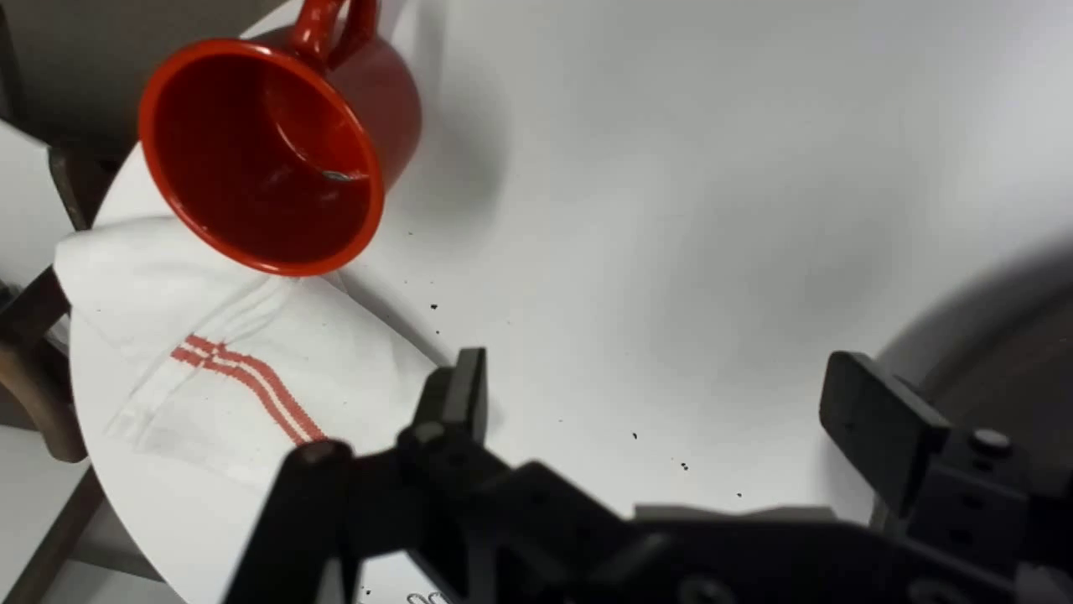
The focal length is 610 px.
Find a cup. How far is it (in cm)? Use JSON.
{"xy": [281, 111], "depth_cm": 28.6}
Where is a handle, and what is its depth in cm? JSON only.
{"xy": [314, 28], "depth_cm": 21.4}
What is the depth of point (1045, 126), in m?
0.256
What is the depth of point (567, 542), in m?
0.083
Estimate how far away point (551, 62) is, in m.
0.267
